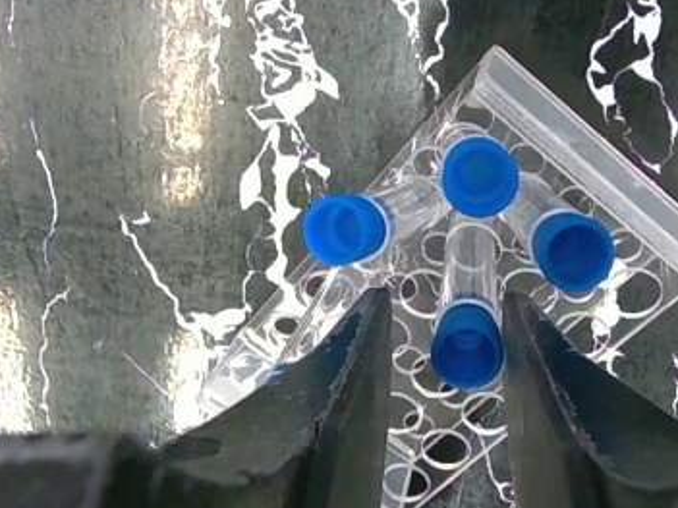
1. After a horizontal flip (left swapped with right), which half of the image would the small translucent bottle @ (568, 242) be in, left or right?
left
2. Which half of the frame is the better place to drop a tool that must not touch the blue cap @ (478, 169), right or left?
left
